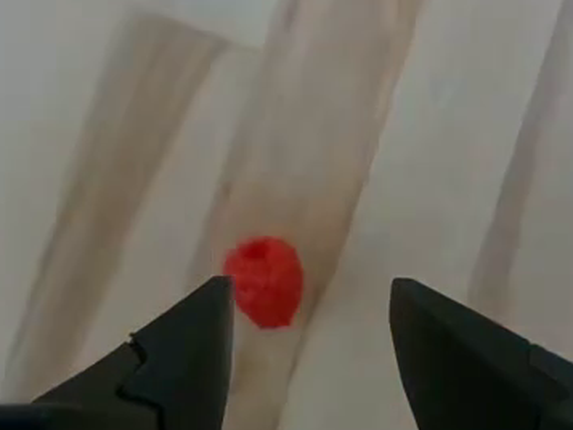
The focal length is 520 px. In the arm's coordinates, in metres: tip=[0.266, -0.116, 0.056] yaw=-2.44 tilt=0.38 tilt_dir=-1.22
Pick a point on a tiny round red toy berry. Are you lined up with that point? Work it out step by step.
Tiny round red toy berry: pixel (265, 281)
Spot straight below the gripper: (276, 271)
Gap right in the image ≈ -0.003 m
Gap up in the image ≈ -0.002 m
Image right, in the arm's axes = (cos(yaw), sin(yaw)) = (cos(-2.44), sin(-2.44)) = (-0.764, -0.645)
Image up, in the arm's axes = (-sin(yaw), cos(yaw)) = (0.645, -0.764)
Move = gap right × image right + gap up × image up = -0.003 × (-0.764, -0.645) + (-0.002) × (0.645, -0.764) = (0.001, 0.003) m
Target = tip + move = (0.266, -0.116) + (0.001, 0.003) = (0.267, -0.113) m
Distance to move = √(0.001² + 0.003²) = 0.003 m
Lined up (within 0.02 m)? 0.003 < 0.02, so yes
